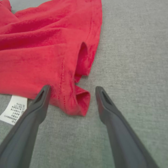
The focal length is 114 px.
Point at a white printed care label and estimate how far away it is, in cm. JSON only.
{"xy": [15, 110], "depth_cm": 11.7}
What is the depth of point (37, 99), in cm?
8.8
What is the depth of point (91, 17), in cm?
16.3
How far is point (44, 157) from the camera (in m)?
0.09
